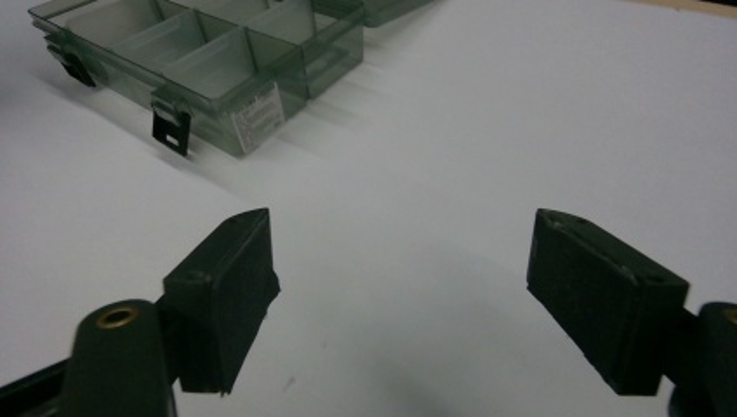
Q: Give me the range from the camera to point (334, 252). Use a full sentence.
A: The camera sees point (334, 252) at a depth of 177 mm.
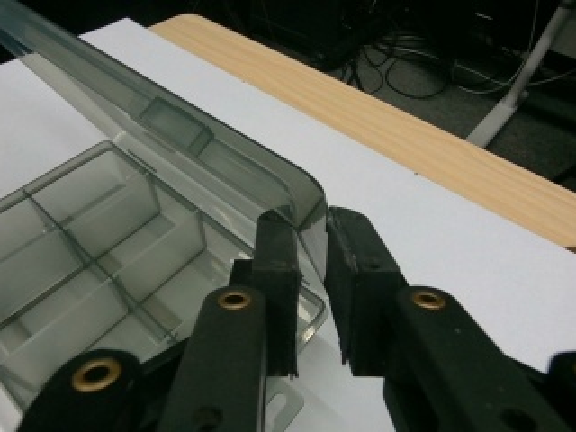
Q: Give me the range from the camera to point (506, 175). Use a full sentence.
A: The camera sees point (506, 175) at a depth of 372 mm.
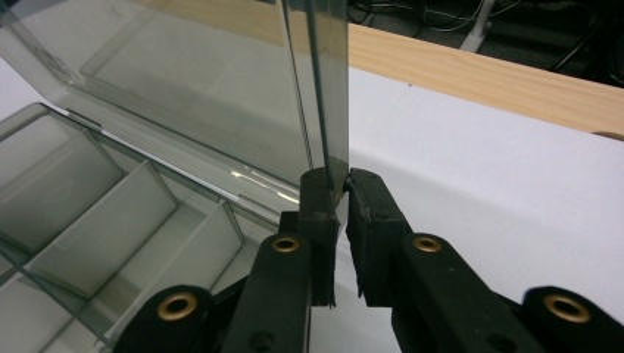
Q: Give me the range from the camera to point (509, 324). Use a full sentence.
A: The camera sees point (509, 324) at a depth of 51 mm.
